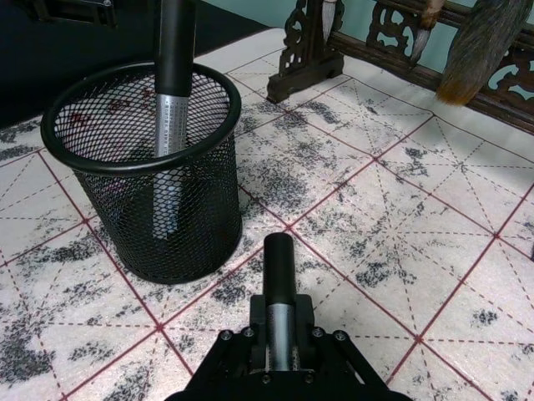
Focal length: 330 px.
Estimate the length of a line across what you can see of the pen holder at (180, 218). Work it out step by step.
Actual span ~ 12.2 cm
Opposite edges: (140, 63), (142, 277)
Span in pixels = sqrt((142 - 140)**2 + (277 - 63)**2) = 214 px
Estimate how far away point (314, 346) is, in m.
0.141
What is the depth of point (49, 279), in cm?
19.7
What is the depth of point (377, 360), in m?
0.170
